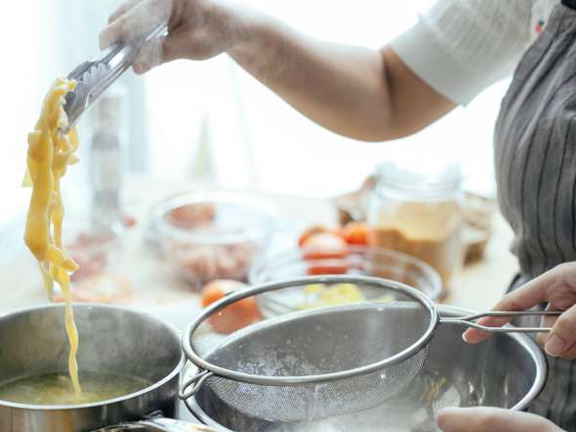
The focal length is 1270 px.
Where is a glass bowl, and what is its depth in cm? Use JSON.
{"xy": [351, 267], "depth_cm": 146.0}
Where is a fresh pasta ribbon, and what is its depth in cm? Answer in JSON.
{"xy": [50, 205], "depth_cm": 95.2}
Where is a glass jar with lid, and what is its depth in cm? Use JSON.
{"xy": [419, 216], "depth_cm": 146.7}
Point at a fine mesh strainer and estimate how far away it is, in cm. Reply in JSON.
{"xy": [315, 346], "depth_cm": 105.4}
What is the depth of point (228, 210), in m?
1.587
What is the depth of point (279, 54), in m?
1.153
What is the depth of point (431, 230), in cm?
146.4
